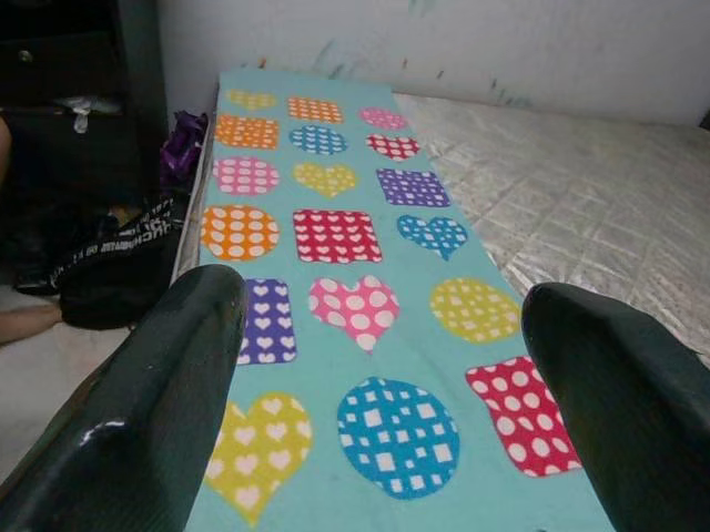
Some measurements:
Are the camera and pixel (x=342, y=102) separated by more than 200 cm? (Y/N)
N
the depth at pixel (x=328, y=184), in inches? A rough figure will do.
about 32 in
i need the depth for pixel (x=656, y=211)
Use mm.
about 997 mm
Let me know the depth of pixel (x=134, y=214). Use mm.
about 1065 mm
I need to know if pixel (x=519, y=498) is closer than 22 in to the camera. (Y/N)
Y
